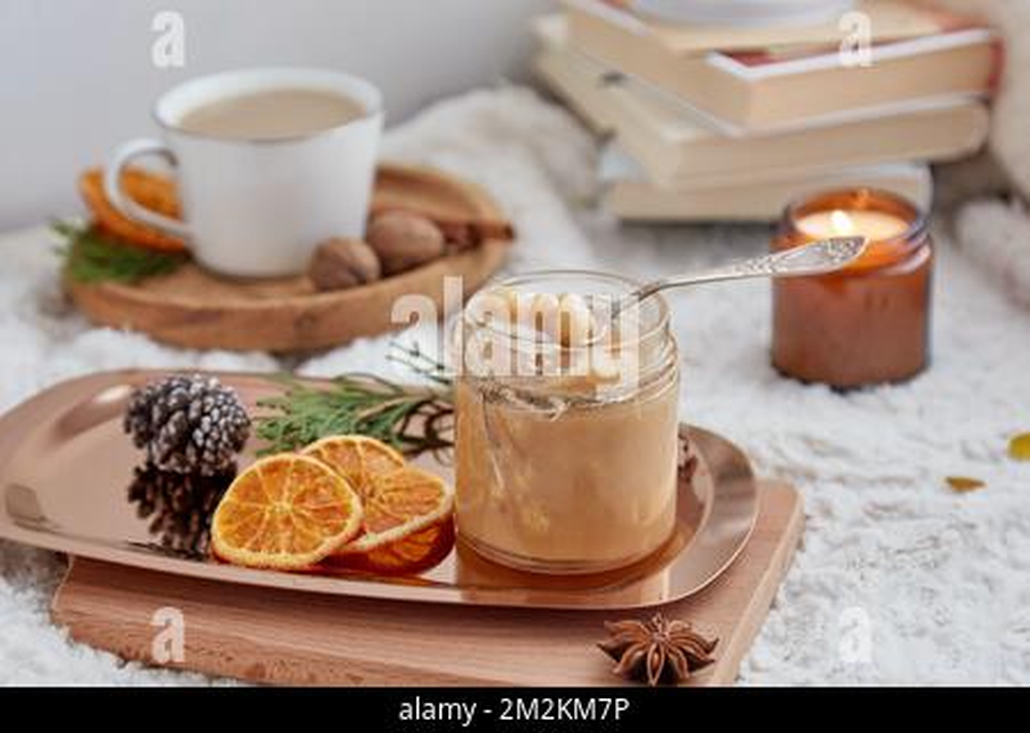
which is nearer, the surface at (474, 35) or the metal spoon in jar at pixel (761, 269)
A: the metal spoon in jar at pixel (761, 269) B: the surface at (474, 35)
A
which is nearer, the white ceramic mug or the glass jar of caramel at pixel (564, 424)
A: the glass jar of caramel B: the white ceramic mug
A
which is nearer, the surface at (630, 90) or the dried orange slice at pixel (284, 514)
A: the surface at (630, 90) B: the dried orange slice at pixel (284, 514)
B
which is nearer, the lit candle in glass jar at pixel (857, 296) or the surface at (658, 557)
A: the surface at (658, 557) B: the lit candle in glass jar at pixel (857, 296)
A
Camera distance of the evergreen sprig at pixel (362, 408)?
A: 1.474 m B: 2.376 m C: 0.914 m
C
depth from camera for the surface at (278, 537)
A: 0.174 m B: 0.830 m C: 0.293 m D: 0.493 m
B
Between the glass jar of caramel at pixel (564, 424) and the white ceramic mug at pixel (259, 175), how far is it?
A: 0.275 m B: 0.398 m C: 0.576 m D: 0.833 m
A
